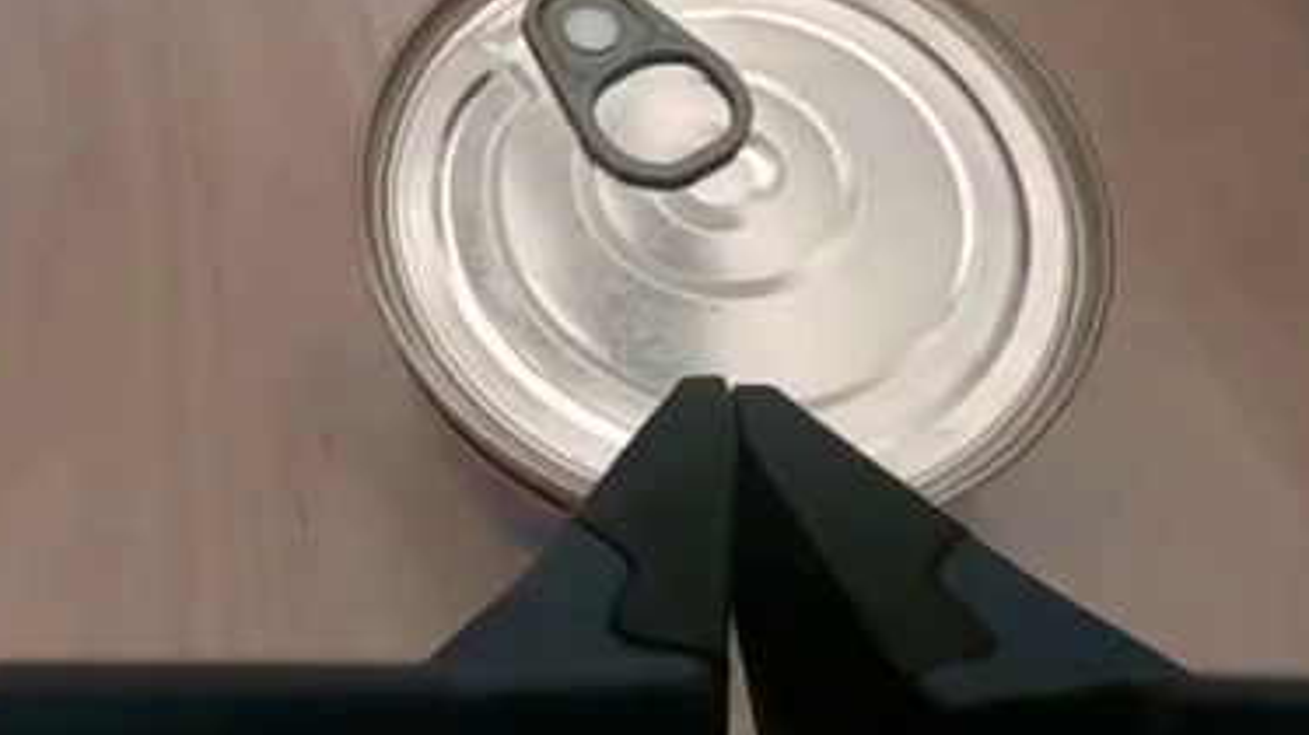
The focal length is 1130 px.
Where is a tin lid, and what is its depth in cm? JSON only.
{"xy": [862, 264], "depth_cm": 12.7}
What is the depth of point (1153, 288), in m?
0.177
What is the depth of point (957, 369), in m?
0.121
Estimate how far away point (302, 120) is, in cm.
18.0
